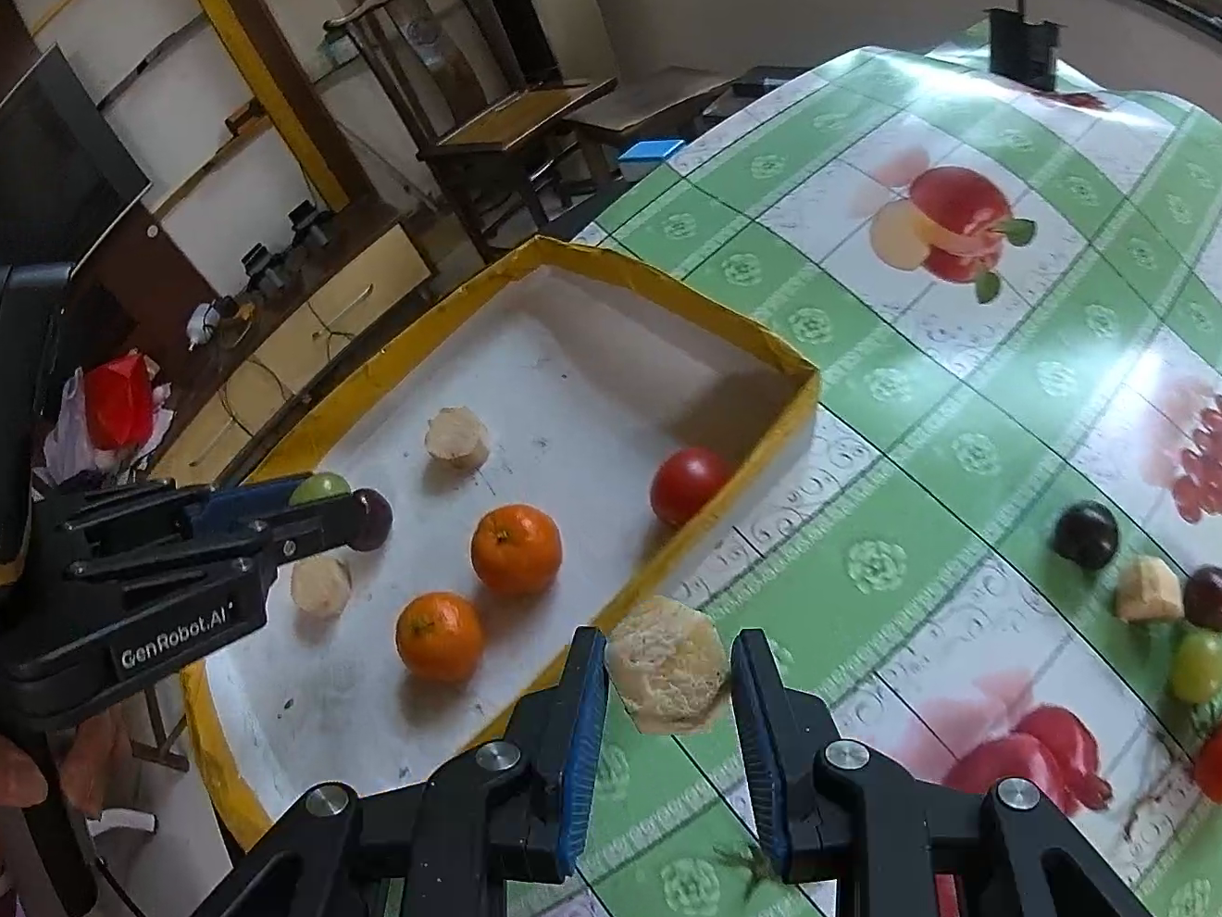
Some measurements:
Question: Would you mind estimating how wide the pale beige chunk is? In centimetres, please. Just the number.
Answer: 2.4

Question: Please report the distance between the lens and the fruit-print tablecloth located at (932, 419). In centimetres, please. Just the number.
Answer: 22.8

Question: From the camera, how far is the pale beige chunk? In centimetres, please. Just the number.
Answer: 11.0

